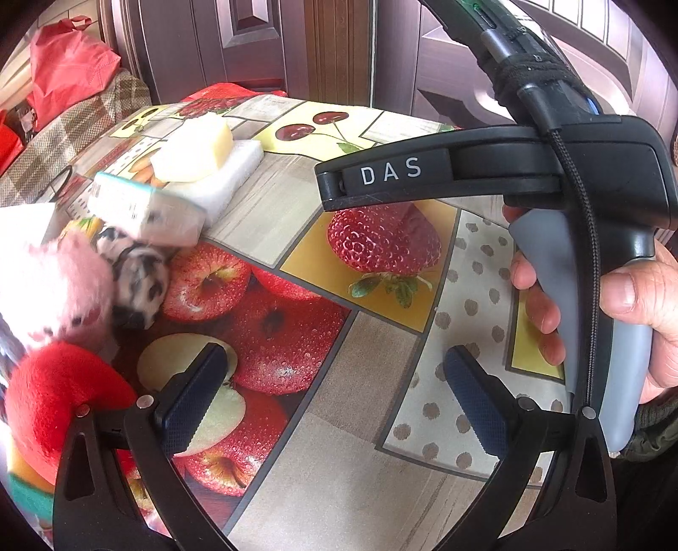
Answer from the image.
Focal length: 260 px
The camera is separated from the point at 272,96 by 0.28 m.
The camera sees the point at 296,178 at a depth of 0.18 m.
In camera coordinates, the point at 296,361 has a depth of 0.11 m.
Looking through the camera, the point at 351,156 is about 0.08 m away.
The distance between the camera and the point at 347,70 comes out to 0.32 m.
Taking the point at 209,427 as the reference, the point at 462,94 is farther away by 0.26 m.
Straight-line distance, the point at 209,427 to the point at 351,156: 0.12 m.
